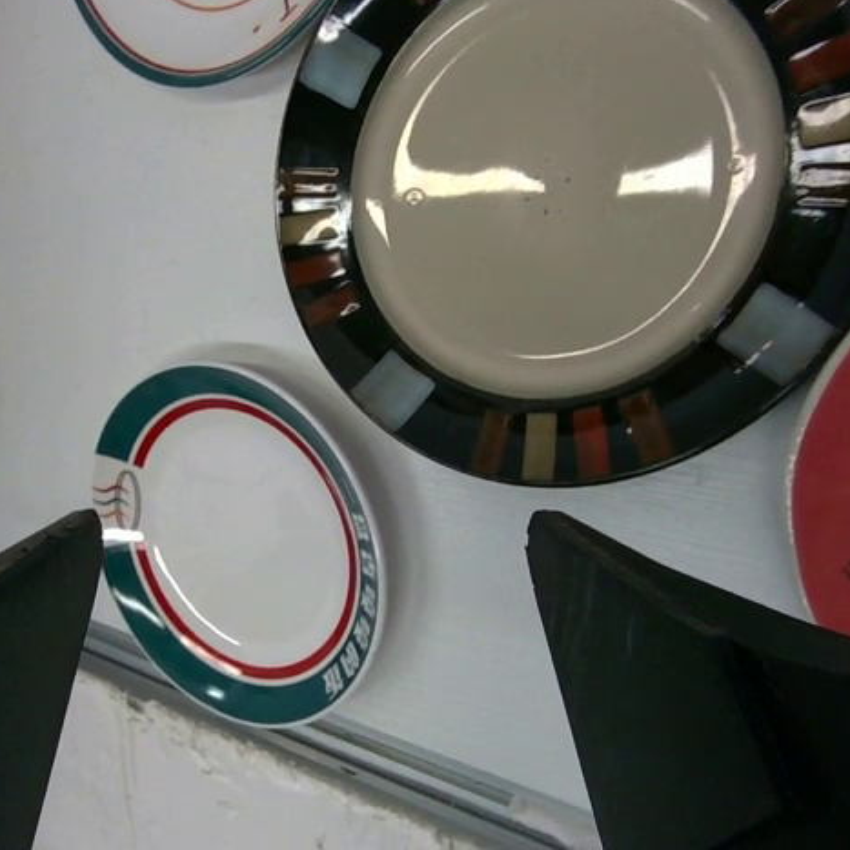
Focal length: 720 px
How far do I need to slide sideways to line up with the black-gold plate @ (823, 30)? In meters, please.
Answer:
0.150 meters to the right
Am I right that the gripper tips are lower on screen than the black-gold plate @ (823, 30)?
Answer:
yes
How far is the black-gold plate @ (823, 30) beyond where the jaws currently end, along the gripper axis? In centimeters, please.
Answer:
14.0 centimeters
